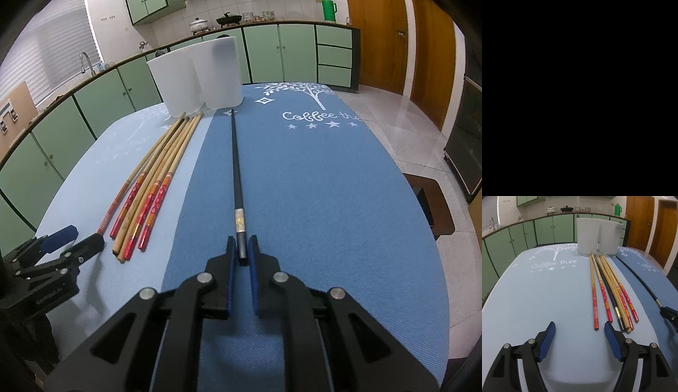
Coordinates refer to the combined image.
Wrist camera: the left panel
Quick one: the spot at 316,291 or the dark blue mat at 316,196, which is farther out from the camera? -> the dark blue mat at 316,196
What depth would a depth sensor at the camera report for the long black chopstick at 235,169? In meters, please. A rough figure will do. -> approximately 0.18 m
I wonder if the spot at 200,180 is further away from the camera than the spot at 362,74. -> no
